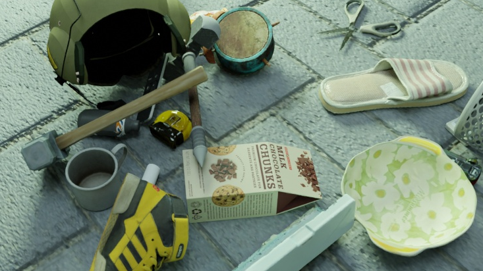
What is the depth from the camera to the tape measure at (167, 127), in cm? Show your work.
Edge pixels: (159, 114), (188, 139)
True size parallel to the image plane ≈ 6.7 cm
Size in the image = sqrt((188 - 159)^2 + (139 - 114)^2) = 38 px
Focal length ≈ 600 px
Depth = focal length * true size / size in the image = 600 * 6.7 / 38 = 105.8 cm
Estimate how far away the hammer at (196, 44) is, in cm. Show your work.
Edge pixels: (215, 19), (198, 164)
True size parallel to the image plane ≈ 25.0 cm
Size in the image = sqrt((215 - 198)^2 + (164 - 19)^2) = 146 px
Depth = focal length * true size / size in the image = 600 * 25.0 / 146 = 102.7 cm
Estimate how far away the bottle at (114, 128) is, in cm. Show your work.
Edge pixels: (77, 120), (140, 127)
True size parallel to the image plane ≈ 11.2 cm
Size in the image = sqrt((140 - 77)^2 + (127 - 120)^2) = 63 px
Depth = focal length * true size / size in the image = 600 * 11.2 / 63 = 106.7 cm
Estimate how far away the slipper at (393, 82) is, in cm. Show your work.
Edge pixels: (318, 90), (468, 76)
True size parallel to the image plane ≈ 26.7 cm
Size in the image = sqrt((468 - 318)^2 + (90 - 76)^2) = 151 px
Depth = focal length * true size / size in the image = 600 * 26.7 / 151 = 106.1 cm
